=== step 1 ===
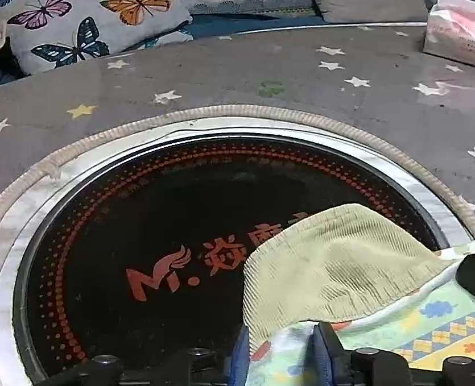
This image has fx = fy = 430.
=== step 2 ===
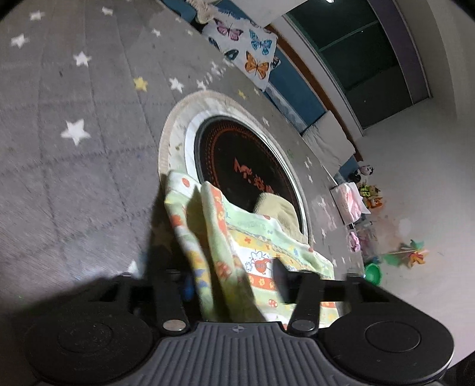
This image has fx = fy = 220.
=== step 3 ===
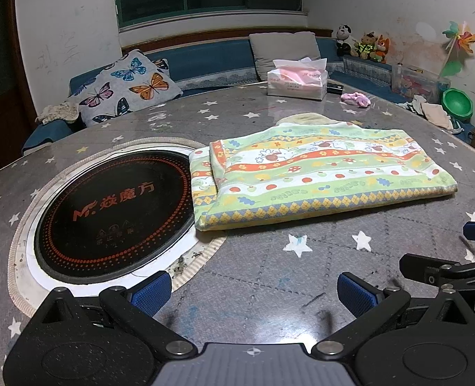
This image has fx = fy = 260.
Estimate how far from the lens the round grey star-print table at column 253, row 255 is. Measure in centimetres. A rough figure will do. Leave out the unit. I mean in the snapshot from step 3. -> 20
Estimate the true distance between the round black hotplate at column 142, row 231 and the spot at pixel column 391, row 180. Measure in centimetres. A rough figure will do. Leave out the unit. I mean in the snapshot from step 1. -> 16
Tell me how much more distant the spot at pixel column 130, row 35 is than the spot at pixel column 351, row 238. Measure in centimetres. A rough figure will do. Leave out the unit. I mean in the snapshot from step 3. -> 167
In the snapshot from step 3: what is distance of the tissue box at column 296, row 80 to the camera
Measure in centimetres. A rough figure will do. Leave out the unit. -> 49
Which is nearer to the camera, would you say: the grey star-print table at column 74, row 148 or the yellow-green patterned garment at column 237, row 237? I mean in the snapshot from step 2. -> grey star-print table
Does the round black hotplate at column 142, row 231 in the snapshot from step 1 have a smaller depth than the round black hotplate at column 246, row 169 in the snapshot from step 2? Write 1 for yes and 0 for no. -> 1
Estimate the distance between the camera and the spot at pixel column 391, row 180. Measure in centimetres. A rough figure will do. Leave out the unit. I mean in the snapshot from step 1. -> 27
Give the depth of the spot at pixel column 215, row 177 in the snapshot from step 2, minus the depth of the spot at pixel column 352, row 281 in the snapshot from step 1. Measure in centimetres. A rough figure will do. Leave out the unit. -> 6
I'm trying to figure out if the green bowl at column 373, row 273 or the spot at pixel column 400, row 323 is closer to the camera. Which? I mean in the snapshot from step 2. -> spot at pixel column 400, row 323
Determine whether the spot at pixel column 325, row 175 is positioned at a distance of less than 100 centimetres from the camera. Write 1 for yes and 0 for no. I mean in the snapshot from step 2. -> 1
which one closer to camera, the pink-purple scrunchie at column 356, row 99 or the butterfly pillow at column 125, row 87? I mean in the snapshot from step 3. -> pink-purple scrunchie
